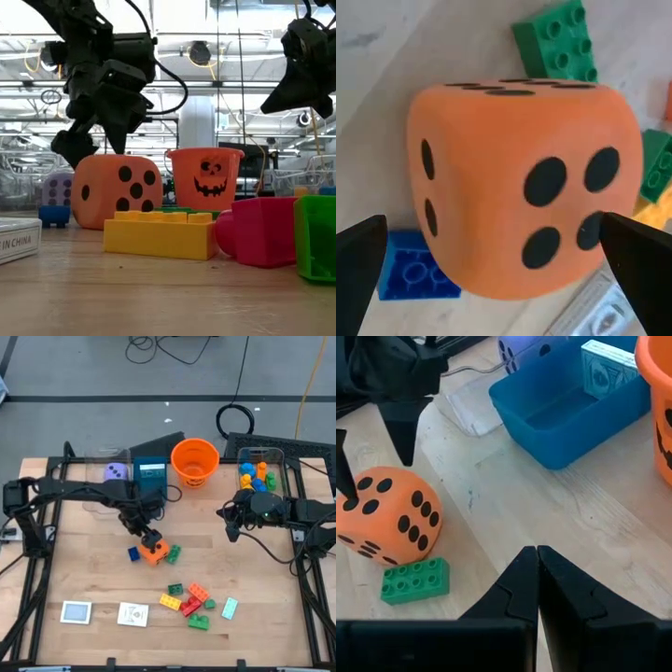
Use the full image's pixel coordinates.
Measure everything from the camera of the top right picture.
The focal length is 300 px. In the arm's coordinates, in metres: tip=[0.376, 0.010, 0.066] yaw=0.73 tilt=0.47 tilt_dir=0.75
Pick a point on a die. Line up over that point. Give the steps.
Die: at (522, 186)
Going straight down, the gripper lands at: (491, 223)
Offset right in the picture ~ 0.003 m
Offset up in the picture ~ 0.019 m
Picture right, in the arm's axes = (cos(yaw), sin(yaw)) = (cos(0.73), sin(0.73)) = (0.745, 0.667)
Picture up, in the arm's axes = (-sin(yaw), cos(yaw)) = (-0.667, 0.745)
Move = offset right * picture right + offset up * picture up = 0.003 * (0.745, 0.667) + 0.019 * (-0.667, 0.745) = (-0.010, 0.016) m
New position = tip + move = (0.376, 0.010) + (-0.010, 0.016) = (0.366, 0.026) m
Distance to move = sqrt((-0.010)**2 + 0.016**2) = 0.019 m
Already lined up (within 0.02 m)? 0.019 < 0.02, so yes
